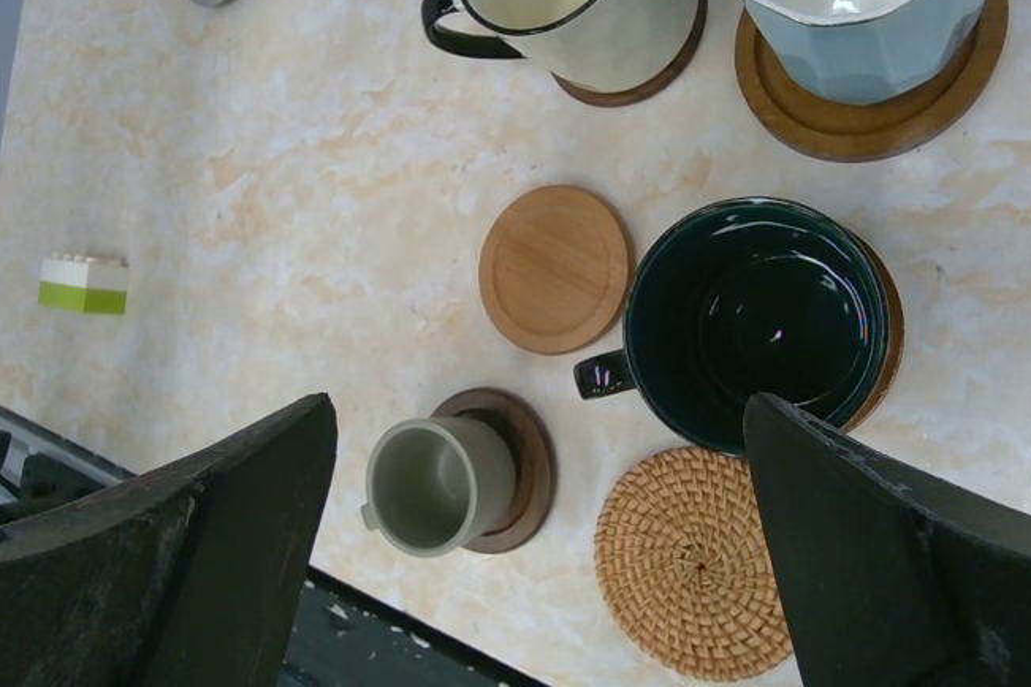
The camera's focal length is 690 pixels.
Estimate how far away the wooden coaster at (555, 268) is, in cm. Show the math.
Real span ≈ 9.0 cm
Opposite edges: (536, 353), (574, 186)
Apparent span = √((574 - 536)² + (353 - 186)²) = 171 px
Depth = focal length × real span / apparent span = 690 × 9.0 / 171 = 36.3 cm
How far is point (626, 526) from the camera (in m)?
0.339
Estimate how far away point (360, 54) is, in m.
0.441
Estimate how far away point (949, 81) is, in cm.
28.2
